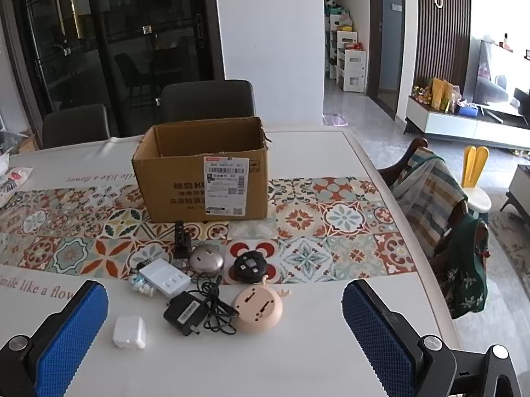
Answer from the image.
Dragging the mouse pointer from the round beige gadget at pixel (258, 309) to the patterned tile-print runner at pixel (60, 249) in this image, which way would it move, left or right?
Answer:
Left
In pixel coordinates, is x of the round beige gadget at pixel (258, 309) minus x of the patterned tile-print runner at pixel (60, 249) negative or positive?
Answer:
Positive
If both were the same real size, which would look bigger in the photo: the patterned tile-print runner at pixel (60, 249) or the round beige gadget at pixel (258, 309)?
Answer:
The round beige gadget
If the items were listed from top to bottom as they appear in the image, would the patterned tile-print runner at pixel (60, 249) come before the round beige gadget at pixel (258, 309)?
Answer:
Yes
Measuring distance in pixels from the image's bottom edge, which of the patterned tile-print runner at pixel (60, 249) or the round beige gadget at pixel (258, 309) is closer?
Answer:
The round beige gadget
